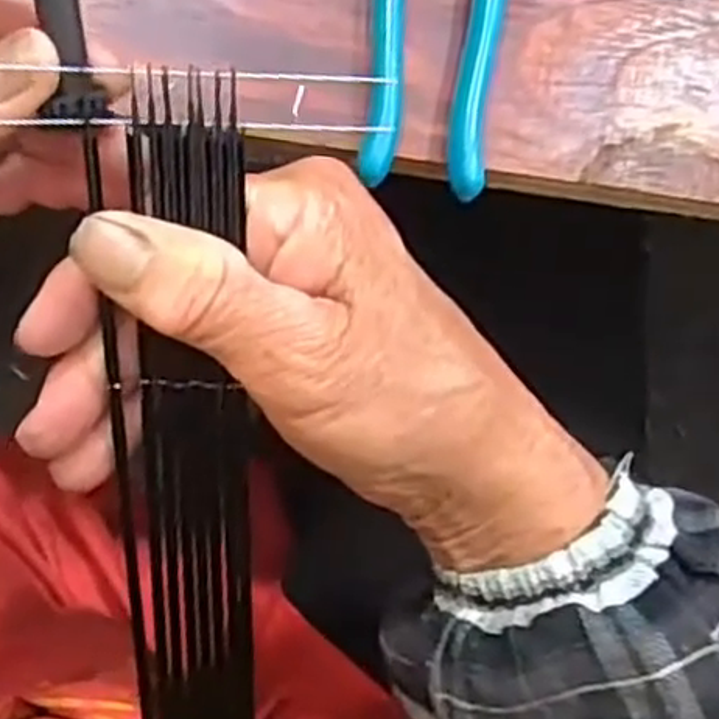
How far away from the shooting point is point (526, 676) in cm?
25.1

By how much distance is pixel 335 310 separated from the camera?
22.4 cm

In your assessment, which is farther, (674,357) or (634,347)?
(674,357)

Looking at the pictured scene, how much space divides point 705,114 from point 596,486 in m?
0.131

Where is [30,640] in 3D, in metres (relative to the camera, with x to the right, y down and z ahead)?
(-0.153, 0.130, 0.457)

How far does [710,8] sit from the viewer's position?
31.8cm

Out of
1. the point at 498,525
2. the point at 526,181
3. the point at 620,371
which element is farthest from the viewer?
the point at 620,371

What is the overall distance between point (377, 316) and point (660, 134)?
0.448 ft

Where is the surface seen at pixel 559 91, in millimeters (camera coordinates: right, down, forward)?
(61, -83, 307)

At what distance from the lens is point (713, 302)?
1.100 metres

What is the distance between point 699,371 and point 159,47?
3.056ft

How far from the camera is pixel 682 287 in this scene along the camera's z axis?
1.094 metres

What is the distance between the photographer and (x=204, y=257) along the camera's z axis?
22.7 cm

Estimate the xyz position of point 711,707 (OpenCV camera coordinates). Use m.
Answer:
(0.081, 0.080, 0.240)

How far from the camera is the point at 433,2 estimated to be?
306mm

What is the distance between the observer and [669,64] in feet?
1.032

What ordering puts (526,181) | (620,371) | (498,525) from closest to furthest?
(498,525) → (526,181) → (620,371)

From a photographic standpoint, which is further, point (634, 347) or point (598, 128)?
point (634, 347)

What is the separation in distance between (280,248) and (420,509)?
0.259 feet

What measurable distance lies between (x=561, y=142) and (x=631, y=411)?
0.693 feet

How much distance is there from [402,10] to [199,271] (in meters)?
0.118

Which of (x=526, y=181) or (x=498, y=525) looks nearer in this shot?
(x=498, y=525)

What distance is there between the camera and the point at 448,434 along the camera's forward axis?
23.6 centimetres
